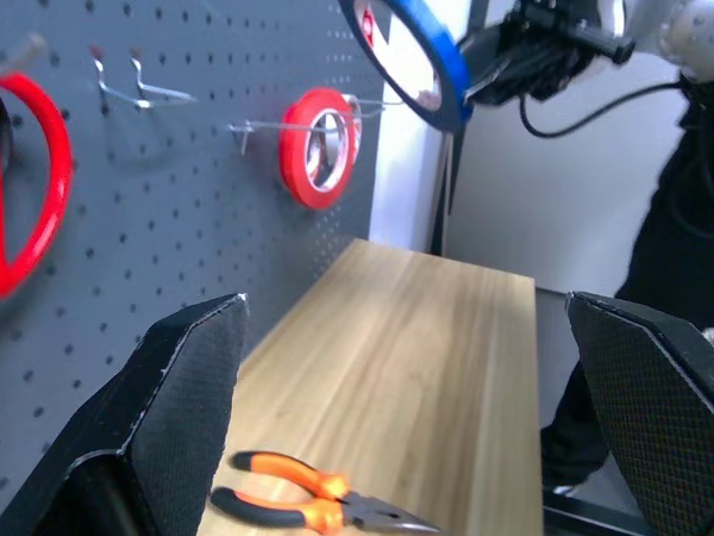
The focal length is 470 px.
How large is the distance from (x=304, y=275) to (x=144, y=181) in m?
0.299

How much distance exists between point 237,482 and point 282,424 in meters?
0.063

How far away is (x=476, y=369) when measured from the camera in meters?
0.482

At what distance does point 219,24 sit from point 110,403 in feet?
1.019

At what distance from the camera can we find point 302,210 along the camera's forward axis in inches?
20.11

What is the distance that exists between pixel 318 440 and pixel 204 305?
0.318 metres

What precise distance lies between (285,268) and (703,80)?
1.290 feet

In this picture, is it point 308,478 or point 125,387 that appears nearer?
point 125,387

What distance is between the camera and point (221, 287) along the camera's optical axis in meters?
0.387

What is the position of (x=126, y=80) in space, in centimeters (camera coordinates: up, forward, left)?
(10.0, 24.8, 12.2)

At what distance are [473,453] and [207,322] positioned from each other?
0.356 metres

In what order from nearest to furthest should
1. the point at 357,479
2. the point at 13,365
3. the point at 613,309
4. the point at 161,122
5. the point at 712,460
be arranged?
the point at 712,460 < the point at 613,309 < the point at 13,365 < the point at 161,122 < the point at 357,479

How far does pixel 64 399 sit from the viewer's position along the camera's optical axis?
259mm

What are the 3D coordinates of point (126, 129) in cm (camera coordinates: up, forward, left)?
(7.6, 25.6, 12.6)

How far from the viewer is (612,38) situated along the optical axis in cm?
26.9

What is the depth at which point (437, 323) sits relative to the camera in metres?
0.553

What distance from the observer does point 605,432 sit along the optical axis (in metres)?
0.089

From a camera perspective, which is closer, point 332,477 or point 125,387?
point 125,387

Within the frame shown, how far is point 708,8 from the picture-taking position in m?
0.286

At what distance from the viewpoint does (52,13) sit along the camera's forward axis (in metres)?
0.207

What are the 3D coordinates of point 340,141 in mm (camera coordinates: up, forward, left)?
(126, 465, 16)

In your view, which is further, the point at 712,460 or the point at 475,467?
the point at 475,467

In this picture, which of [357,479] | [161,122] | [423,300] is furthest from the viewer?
[423,300]
